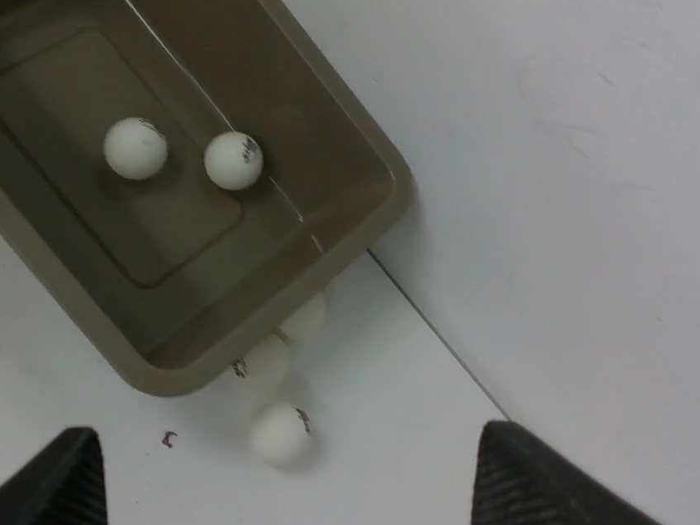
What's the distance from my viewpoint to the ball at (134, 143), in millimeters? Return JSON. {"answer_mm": 465}
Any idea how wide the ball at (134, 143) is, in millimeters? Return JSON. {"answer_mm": 39}
